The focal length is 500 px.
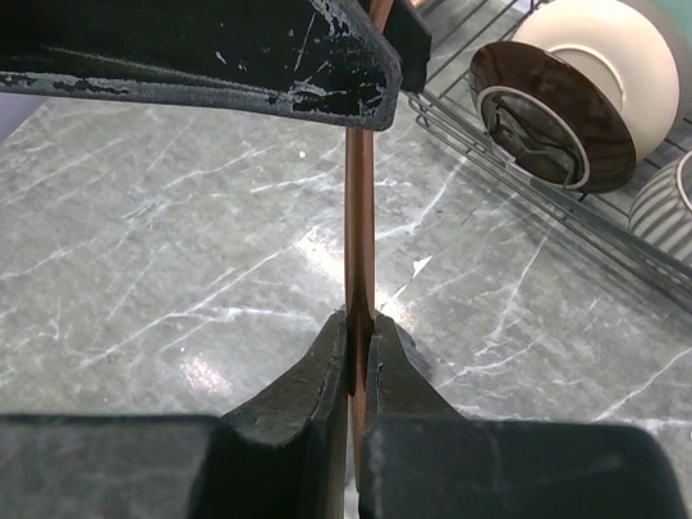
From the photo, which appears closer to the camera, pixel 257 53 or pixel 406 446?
pixel 406 446

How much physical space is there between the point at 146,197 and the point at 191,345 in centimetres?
18.0

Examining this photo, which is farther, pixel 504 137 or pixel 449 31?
pixel 449 31

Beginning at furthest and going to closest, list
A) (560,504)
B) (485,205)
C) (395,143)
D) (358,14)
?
(395,143) > (485,205) > (358,14) > (560,504)

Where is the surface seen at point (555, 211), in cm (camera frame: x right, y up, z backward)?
(19.6, 4.5, -45.7)

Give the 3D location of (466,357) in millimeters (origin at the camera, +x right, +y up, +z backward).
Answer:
(106, -86, -435)

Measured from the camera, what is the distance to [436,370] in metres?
0.437

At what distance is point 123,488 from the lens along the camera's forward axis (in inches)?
1.25

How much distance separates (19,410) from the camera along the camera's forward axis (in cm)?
52.1

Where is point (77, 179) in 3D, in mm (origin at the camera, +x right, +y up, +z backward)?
(-309, 92, -599)

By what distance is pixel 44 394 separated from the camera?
521mm

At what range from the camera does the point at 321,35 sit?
0.080 m

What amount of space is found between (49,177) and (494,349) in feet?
1.767

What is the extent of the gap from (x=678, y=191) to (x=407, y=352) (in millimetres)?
248

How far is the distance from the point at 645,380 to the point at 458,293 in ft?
0.557

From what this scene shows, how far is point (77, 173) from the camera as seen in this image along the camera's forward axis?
601 millimetres

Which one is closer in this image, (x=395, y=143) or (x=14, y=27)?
(x=14, y=27)

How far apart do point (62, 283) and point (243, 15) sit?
56.1 centimetres

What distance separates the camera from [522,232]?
1.502 ft

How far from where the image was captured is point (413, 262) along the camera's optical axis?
0.473 meters

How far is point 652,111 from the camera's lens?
362 millimetres

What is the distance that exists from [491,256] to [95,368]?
0.406 m

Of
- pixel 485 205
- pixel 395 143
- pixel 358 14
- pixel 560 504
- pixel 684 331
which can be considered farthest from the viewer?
pixel 395 143
